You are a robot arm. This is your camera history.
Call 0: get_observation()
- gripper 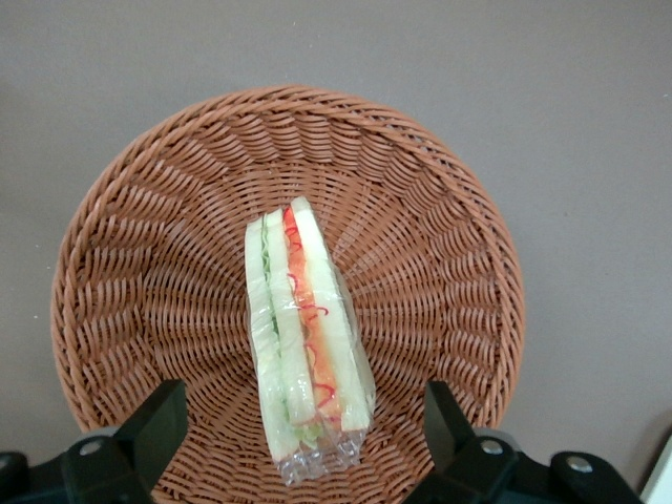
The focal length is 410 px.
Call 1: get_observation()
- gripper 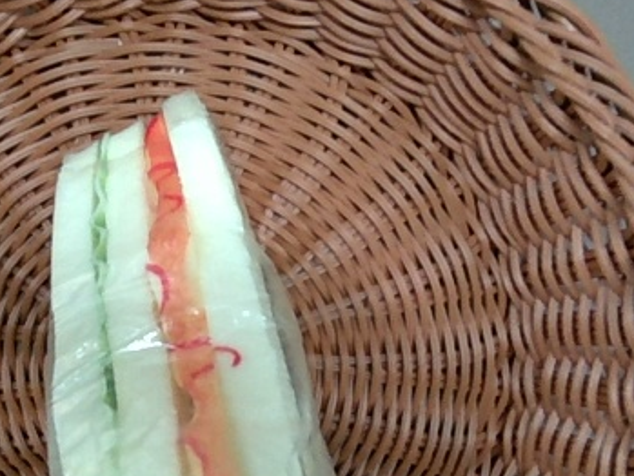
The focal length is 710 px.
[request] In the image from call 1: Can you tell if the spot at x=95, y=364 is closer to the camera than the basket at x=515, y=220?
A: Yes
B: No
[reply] A
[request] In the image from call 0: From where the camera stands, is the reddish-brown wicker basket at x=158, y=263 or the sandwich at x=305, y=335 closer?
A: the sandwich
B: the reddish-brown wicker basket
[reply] A
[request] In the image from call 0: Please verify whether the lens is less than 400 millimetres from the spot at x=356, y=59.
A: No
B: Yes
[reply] B
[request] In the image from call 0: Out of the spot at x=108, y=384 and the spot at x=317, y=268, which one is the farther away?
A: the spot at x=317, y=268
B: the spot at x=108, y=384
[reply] B
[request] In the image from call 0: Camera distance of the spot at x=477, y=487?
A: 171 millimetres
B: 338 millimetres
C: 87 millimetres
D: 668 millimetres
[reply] C
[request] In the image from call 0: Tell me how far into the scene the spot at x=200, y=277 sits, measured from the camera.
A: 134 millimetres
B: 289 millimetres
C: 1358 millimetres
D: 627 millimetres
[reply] B
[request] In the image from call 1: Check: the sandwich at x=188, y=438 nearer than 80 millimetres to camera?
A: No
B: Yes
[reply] A
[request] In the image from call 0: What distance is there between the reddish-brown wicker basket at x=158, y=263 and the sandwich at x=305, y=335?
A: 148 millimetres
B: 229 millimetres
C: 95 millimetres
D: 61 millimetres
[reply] A
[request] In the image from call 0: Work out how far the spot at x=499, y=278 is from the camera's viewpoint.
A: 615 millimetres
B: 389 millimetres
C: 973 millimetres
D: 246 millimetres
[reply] D
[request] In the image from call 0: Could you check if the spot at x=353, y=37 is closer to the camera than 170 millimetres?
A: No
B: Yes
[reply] A
